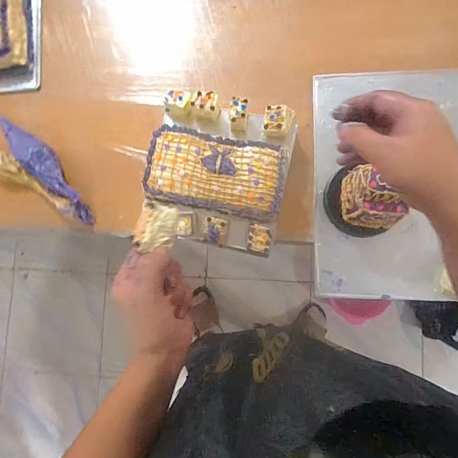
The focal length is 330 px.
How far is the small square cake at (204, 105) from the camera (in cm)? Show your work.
Edges: (205, 91), (205, 120)
True size: about 4.2 cm
Apparent size = 120 - 91 = 29 px
Depth = focal length * true size / apparent size = 330 * 4.2 / 29 = 47.8 cm
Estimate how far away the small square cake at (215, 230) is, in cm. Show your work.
Edges: (218, 217), (218, 246)
True size: about 4.2 cm
Apparent size = 246 - 217 = 29 px
Depth = focal length * true size / apparent size = 330 * 4.2 / 29 = 47.8 cm
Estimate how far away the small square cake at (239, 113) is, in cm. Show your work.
Edges: (238, 98), (237, 133)
True size: about 5.1 cm
Apparent size = sqrt((238 - 237)^2 + (133 - 98)^2) = 35 px
Depth = focal length * true size / apparent size = 330 * 5.1 / 35 = 48.1 cm
